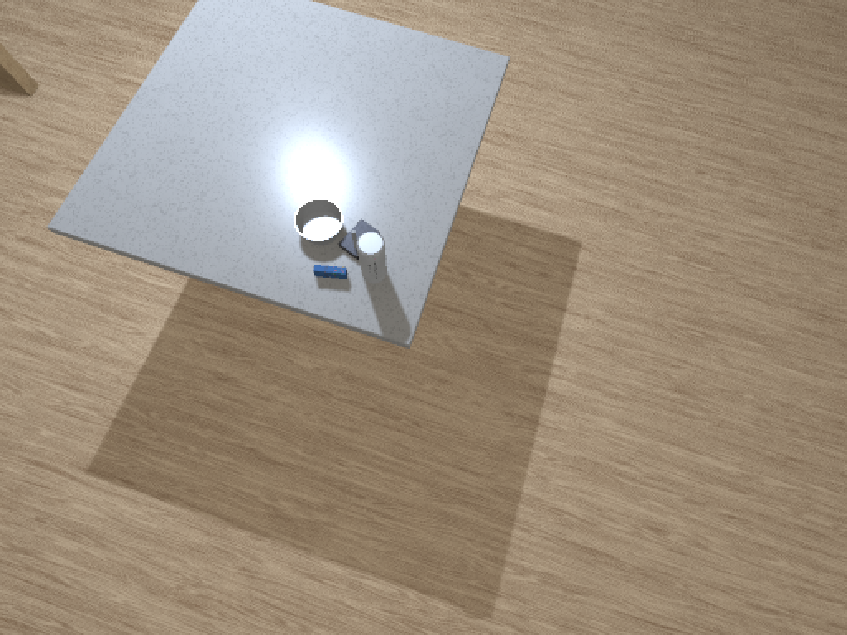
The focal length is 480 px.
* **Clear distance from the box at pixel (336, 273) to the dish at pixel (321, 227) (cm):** 5 centimetres
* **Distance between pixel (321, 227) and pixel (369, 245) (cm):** 20 centimetres
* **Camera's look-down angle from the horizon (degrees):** 71 deg
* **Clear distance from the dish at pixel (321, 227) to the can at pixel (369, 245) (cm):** 8 centimetres
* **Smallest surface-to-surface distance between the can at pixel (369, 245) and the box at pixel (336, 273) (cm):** 3 centimetres
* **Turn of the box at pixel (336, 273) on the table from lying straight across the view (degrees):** 5 deg
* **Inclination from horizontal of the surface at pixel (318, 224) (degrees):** 0 deg
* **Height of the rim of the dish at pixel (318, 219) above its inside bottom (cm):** 3 centimetres
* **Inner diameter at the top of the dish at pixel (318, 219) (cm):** 10 centimetres
